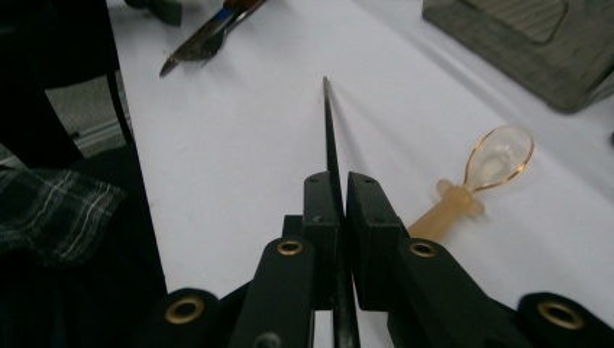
> How far is the spot at (540,64) from where the picture was taken in cm? Reply in plain English.
Maybe 19.6 centimeters.
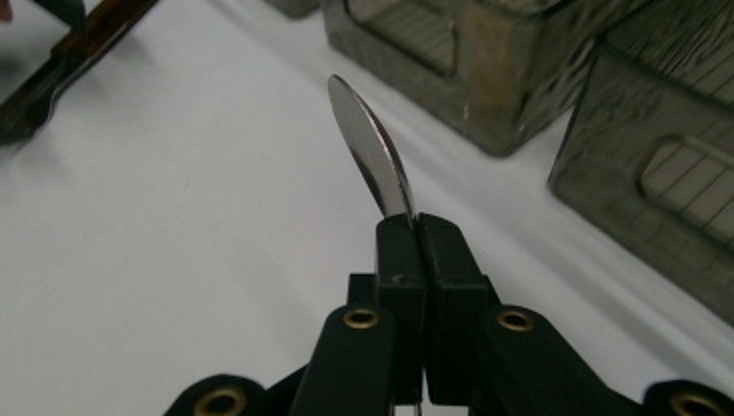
> How far is the spot at (617,65) from where the picture was taken in cm? Reply in plain English.
Maybe 13.9 centimeters.
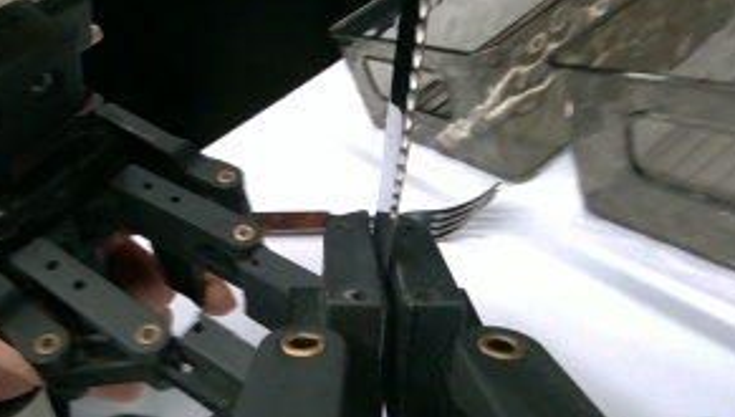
> How far is the spot at (602,61) from where the picture was taken in cm? Reply in plain English.
Maybe 23.8 centimeters.
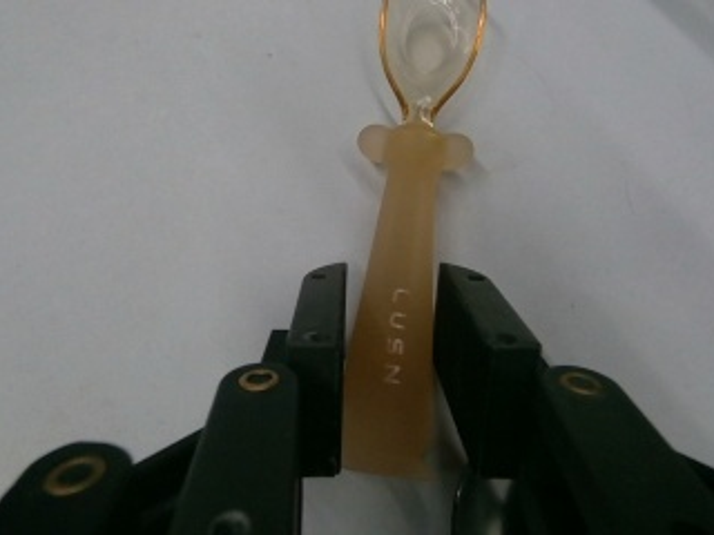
> How far is the amber spoon near (404,324) from where the picture was taken in cm? Reply in plain English.
Maybe 8.7 centimeters.
